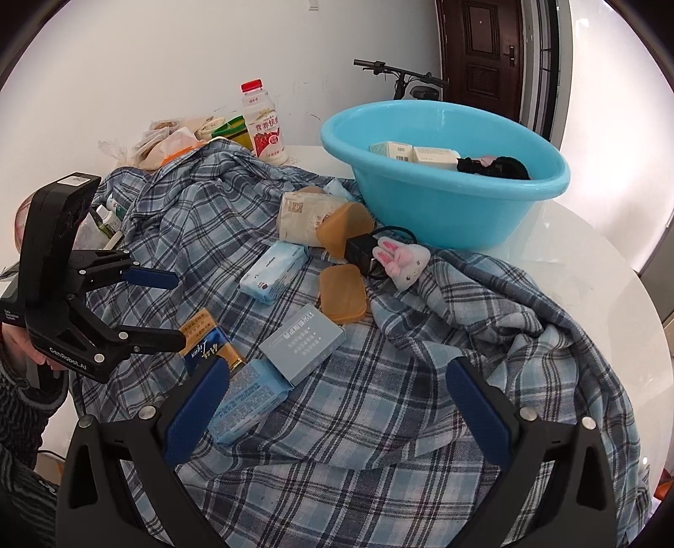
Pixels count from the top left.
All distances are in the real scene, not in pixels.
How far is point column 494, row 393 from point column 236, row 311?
0.255 meters
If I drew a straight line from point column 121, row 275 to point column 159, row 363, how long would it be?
0.103 meters
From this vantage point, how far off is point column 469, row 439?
0.154 meters
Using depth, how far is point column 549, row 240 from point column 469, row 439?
0.287 meters
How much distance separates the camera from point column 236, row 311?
0.268 meters
